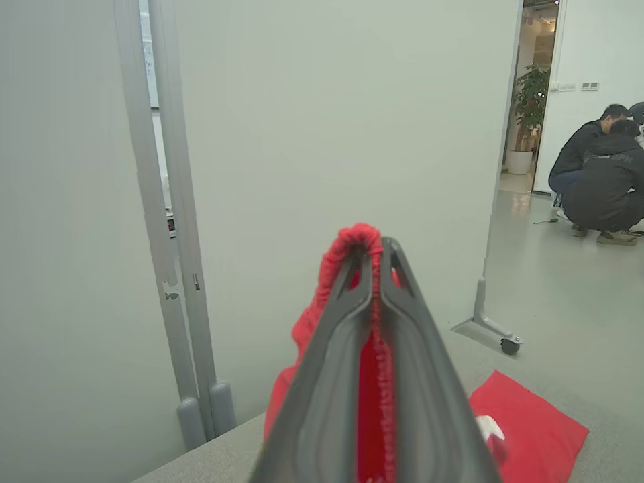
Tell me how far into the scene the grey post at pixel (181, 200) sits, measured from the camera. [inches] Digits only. 24.2
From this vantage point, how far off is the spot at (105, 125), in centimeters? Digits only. 52.3
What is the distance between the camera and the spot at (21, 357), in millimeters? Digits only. 542
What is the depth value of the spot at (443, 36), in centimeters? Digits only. 81.9
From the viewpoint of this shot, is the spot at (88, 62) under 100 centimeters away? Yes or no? Yes.
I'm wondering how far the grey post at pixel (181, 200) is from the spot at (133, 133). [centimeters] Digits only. 13.0
